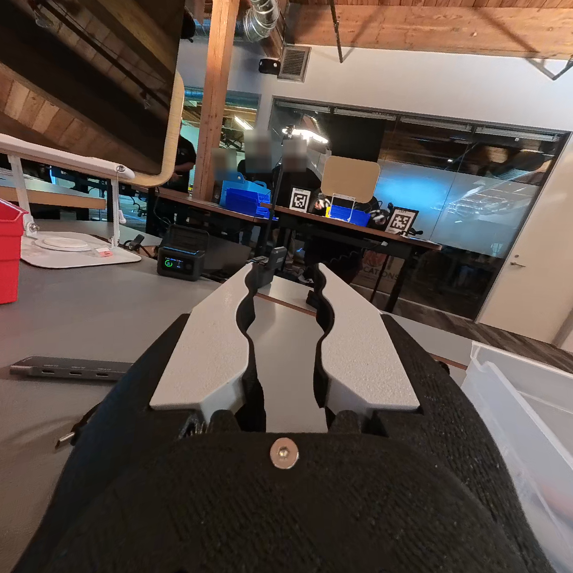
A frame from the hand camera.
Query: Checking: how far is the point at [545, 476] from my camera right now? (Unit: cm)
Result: approx. 10.0 cm
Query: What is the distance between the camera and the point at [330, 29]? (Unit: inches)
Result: approx. 123.5 in
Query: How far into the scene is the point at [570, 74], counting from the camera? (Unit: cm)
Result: approx. 261.0 cm
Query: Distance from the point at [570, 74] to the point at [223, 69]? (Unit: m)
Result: approx. 3.739 m
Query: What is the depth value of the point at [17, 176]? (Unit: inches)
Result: approx. 16.4 in
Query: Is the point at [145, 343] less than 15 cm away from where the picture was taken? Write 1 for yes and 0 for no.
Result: 0
